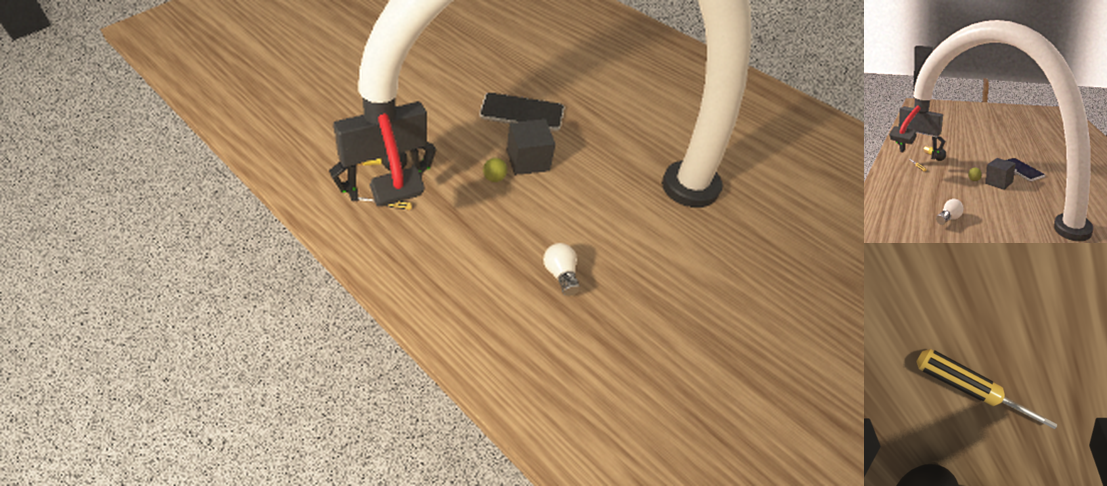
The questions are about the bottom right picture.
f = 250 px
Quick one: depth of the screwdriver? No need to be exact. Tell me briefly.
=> About 5 in from the camera.
